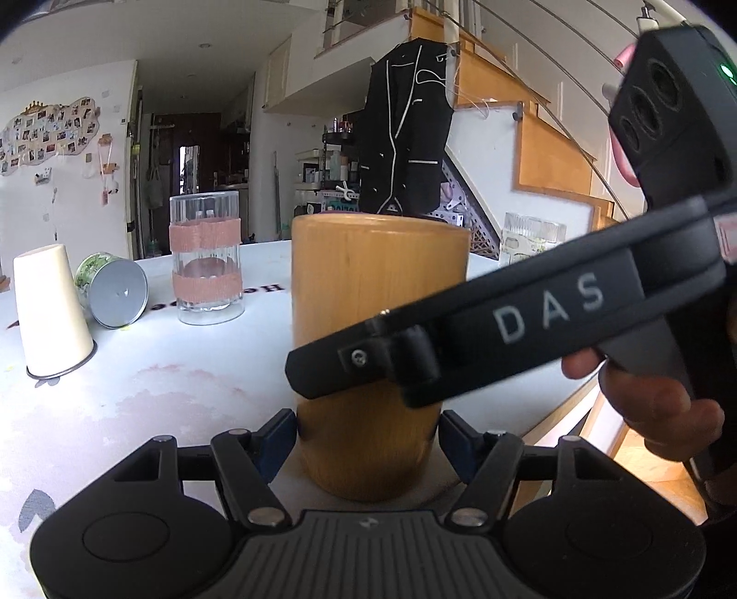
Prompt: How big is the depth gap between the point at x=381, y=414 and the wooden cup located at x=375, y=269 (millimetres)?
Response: 21

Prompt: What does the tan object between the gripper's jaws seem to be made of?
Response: Wood, by its look

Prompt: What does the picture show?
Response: A black gripper is around a tan cup-like object on a white table, with other cups, a hanging black garment and a staircase behind.

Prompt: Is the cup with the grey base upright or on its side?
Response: It is lying on its side.

